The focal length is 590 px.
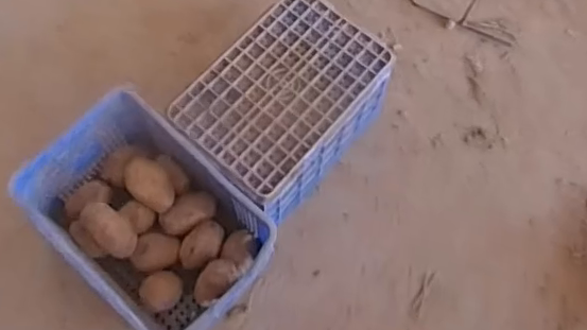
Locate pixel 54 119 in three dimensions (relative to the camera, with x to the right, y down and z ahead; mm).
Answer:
(-687, -133, 1696)

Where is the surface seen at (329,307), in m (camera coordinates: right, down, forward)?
(0.090, 0.350, 1.540)

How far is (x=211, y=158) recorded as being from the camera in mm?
1325

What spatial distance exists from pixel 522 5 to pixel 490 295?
0.888 metres

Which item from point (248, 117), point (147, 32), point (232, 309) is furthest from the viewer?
point (147, 32)

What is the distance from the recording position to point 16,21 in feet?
7.209

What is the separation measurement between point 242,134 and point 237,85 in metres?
0.129

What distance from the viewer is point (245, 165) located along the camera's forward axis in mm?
1329

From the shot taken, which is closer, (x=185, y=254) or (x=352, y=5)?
(x=185, y=254)

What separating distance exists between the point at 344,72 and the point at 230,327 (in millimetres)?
678

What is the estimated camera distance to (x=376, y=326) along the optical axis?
154.5cm

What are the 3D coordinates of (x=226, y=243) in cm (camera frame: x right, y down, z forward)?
(-16.7, 19.2, 151.5)

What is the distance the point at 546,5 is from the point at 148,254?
1.396m

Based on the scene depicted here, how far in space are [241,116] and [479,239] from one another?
0.730 metres

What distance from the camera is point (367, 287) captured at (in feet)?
5.126

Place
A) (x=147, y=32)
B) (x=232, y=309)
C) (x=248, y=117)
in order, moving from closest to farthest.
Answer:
(x=248, y=117), (x=232, y=309), (x=147, y=32)

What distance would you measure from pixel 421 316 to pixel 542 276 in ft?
1.098

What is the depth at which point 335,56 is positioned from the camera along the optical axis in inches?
56.26

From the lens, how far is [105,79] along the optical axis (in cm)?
166.4

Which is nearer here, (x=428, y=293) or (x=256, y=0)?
(x=428, y=293)

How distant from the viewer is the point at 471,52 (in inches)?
70.13

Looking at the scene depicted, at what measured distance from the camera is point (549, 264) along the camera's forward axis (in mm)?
1596

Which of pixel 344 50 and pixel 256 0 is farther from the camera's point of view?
pixel 256 0
